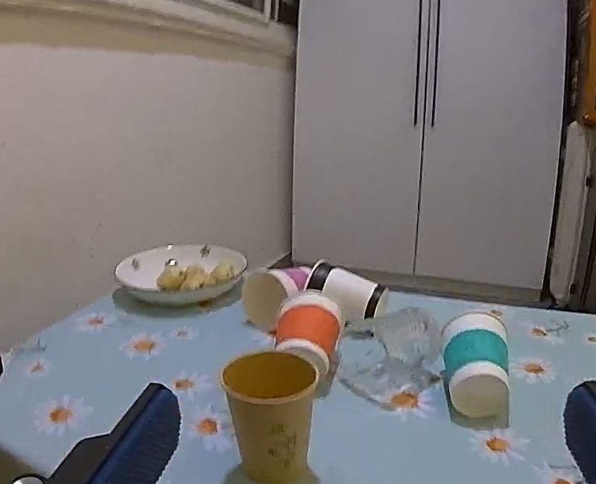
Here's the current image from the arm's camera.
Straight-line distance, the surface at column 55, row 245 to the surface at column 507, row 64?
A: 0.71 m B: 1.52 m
B

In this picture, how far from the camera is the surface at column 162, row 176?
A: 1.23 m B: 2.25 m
A

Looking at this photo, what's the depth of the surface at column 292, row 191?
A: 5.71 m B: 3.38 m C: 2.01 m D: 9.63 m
C

